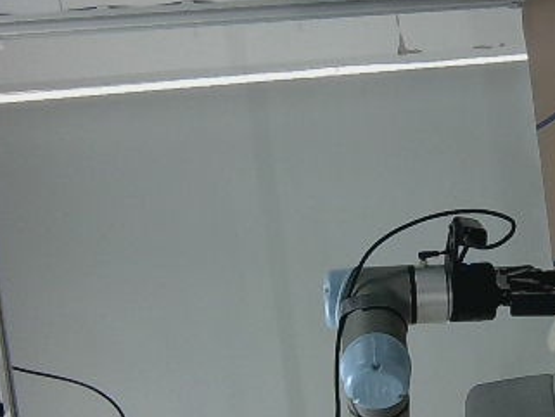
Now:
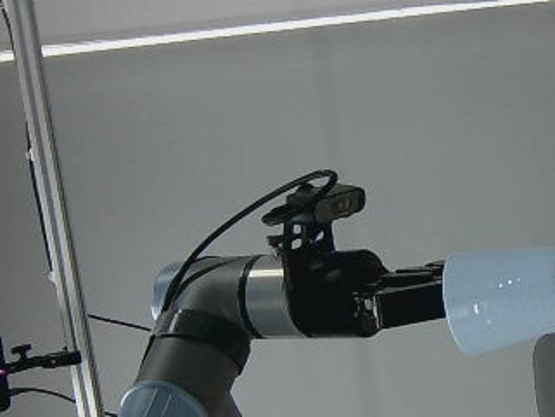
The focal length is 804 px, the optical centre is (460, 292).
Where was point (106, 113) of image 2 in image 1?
[37, 163]
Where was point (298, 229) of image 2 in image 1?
moved
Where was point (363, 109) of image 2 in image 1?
[300, 163]
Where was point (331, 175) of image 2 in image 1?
moved
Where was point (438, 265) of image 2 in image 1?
moved
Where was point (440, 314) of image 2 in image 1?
moved
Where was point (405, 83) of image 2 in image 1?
[341, 139]
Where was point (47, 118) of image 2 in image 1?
out of view
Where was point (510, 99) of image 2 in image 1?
[444, 156]
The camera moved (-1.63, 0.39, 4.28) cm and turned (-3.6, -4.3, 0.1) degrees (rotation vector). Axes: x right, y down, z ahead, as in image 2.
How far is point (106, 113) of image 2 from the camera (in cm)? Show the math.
Match in image 1: (37, 163)
Lens distortion: small
Corrected for the turn = (37, 163) rotated by (3.6, 4.3, -0.1) degrees = (107, 117)
Shift in y = 117 - 113 = 4 px, too small to triangulate
Depth by eye: about 240.6 cm
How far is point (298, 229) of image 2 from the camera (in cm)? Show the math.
Match in image 1: it moved, so can't triangulate
Depth by eye: about 70.1 cm
